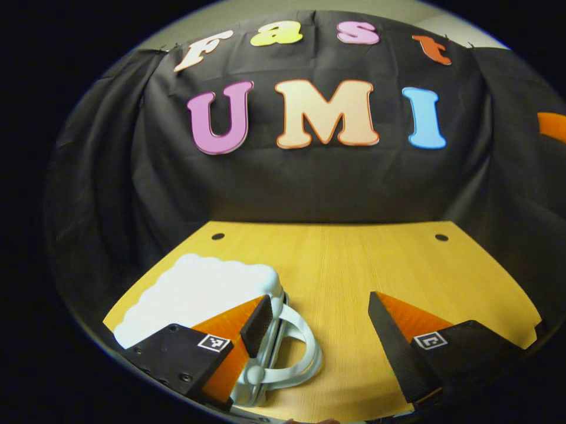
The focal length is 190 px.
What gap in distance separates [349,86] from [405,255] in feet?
2.141

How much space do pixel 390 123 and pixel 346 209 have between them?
394 mm

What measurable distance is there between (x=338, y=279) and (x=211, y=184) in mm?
628

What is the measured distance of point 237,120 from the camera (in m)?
0.578

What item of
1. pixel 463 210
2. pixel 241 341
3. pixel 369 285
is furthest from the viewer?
pixel 463 210

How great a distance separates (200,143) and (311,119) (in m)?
0.436

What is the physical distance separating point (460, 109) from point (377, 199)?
1.890 feet

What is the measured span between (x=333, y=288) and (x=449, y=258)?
14.25 inches

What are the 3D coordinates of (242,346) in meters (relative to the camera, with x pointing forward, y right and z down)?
(0.076, -0.027, 0.081)

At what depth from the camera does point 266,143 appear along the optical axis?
0.612 meters

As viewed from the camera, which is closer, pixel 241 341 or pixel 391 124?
pixel 241 341

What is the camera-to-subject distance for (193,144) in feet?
2.201

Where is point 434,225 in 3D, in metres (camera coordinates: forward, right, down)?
(0.548, 0.572, 0.056)

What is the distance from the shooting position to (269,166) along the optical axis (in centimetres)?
65.0

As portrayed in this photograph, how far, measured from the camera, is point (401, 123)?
48.5cm

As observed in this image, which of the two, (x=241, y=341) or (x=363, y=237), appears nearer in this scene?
(x=241, y=341)

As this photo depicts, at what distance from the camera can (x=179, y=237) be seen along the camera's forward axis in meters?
0.886

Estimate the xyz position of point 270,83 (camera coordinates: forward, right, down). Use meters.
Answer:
(0.522, -0.072, -0.512)

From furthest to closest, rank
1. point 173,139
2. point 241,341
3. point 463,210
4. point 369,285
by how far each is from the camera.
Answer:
point 173,139 → point 463,210 → point 369,285 → point 241,341

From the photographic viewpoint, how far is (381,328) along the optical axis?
92 millimetres

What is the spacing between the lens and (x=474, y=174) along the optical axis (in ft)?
1.462

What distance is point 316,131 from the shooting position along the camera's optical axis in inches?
22.25

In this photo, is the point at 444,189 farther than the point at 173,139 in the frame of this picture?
No
